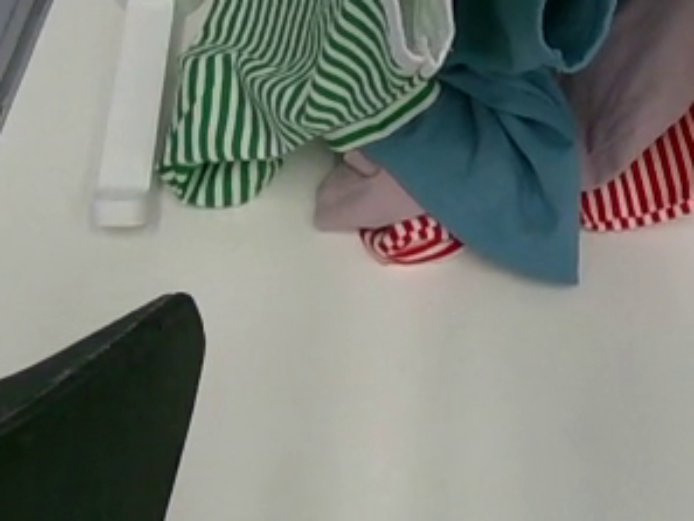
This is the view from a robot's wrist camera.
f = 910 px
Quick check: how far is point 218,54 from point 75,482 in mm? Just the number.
427

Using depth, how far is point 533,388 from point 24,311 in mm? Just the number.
277

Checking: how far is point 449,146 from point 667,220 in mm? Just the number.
144

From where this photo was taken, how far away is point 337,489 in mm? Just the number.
475

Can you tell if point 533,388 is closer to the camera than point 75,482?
No

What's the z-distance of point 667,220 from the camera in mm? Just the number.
533

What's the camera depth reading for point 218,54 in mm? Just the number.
514

